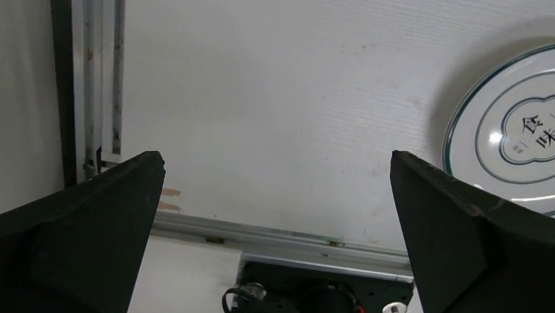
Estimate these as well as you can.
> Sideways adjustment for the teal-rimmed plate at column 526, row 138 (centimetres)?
22.6 centimetres right
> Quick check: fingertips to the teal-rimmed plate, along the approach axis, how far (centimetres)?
12.9 centimetres
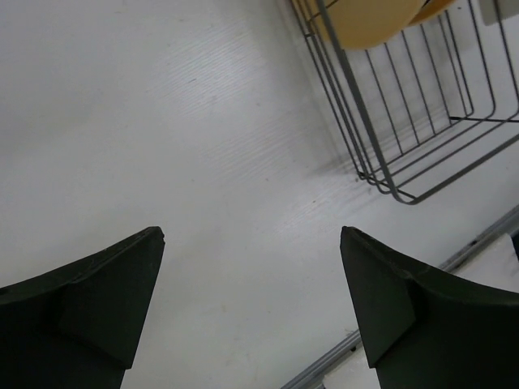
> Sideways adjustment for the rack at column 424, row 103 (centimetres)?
24.0 centimetres right
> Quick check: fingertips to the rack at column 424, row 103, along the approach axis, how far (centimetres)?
30.8 centimetres
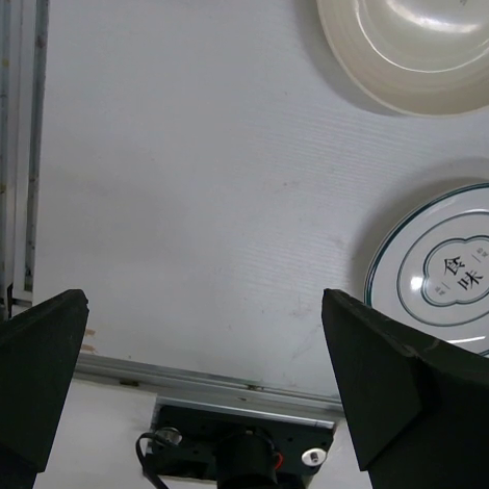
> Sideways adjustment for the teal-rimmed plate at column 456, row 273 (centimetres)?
22.4 centimetres right
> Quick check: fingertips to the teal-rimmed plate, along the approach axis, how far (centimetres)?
13.5 centimetres
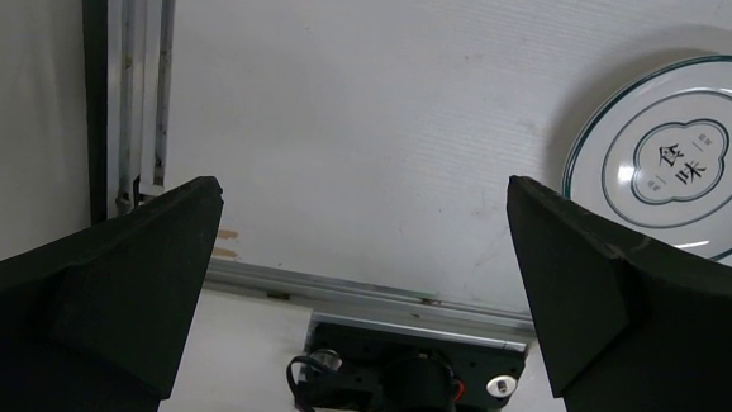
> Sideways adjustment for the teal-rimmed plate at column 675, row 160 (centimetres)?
22.8 centimetres right
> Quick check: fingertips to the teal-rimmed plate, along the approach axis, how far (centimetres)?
13.3 centimetres
